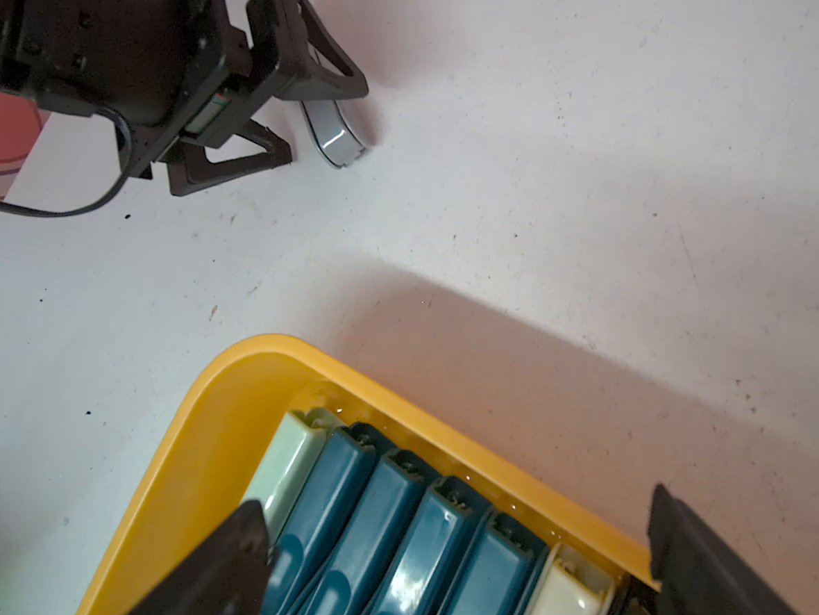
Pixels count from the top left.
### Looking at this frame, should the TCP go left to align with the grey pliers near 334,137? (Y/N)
Y

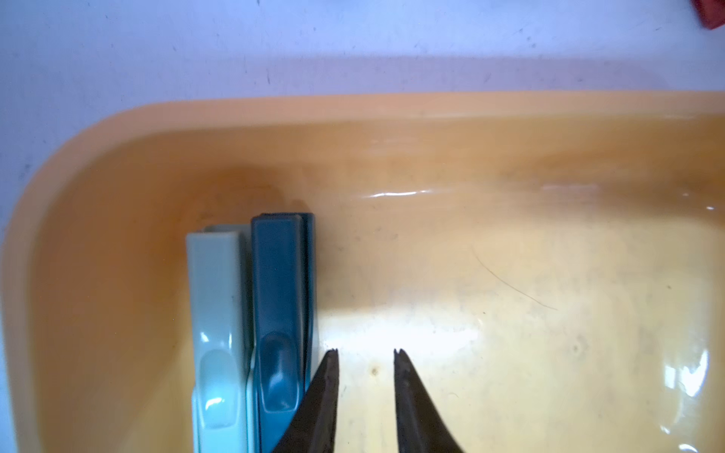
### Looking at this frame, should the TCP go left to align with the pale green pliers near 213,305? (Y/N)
Y

